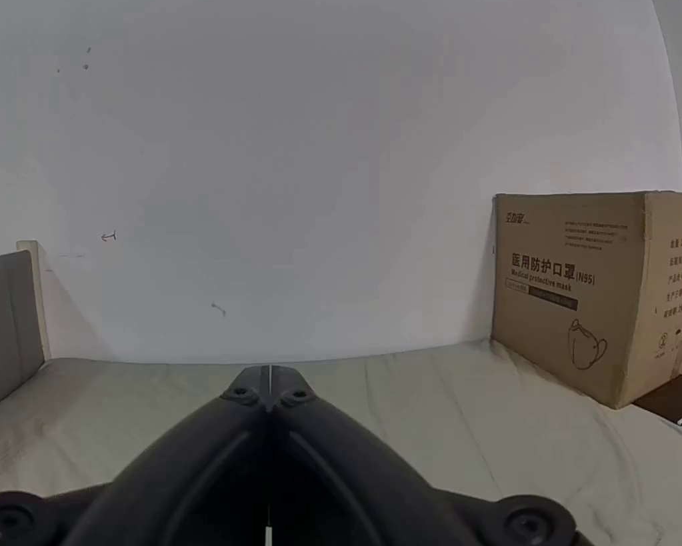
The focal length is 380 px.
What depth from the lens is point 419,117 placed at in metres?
1.131

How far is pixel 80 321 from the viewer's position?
1.012 metres

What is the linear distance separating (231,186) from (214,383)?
1.851 feet

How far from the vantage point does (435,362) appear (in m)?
1.140

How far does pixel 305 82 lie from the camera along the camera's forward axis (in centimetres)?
103.6

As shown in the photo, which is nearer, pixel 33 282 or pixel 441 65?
pixel 33 282

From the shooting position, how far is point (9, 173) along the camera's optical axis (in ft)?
2.851

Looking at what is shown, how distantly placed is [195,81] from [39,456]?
105.9 centimetres

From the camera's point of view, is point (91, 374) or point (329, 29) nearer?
point (91, 374)

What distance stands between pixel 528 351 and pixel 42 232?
157.4 cm

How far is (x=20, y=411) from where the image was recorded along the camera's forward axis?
0.658 meters

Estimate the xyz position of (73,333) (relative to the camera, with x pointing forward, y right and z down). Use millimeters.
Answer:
(1012, -844, 232)

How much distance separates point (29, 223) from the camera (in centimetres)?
91.8

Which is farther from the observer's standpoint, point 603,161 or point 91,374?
point 603,161

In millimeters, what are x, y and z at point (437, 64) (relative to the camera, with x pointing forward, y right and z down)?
(1110, 344, -670)

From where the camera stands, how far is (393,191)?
1156 millimetres

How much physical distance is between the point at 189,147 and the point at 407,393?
910 millimetres

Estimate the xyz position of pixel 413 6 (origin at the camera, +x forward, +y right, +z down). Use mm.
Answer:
(1056, 282, -876)

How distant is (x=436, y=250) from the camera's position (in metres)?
1.223

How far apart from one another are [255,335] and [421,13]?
1193mm

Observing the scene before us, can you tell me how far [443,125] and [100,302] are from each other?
1.235 m
